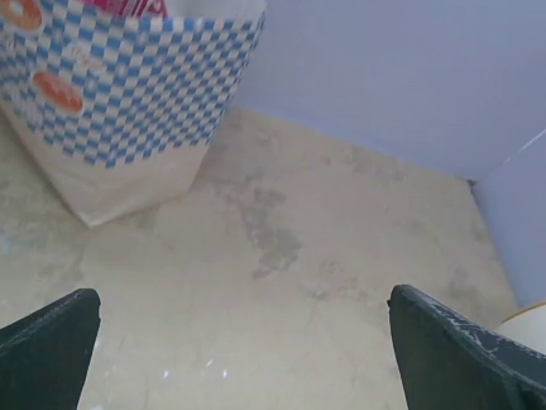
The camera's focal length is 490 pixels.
<question>In terms of distance from the camera, by what margin does point (363, 36) exceed point (180, 15)? Report lengths in cm.</question>
<answer>13.2</answer>
<question>Compute the depth of point (353, 153) in camera coordinates. Report lengths in cm.</question>
<answer>95.2</answer>
<question>How far is point (429, 133) from where the picture was taken? Report lengths in cm.</question>
<answer>100.2</answer>
<question>Out of point (240, 344) and point (456, 219), which one is the farther away?</question>
<answer>point (456, 219)</answer>
<question>What distance is there between point (180, 15) and point (353, 153)? Report lengths in cm.</question>
<answer>42.8</answer>
<question>Estimate the distance that separates point (429, 133) and point (363, 36). Report lengths in cm.</question>
<answer>29.2</answer>
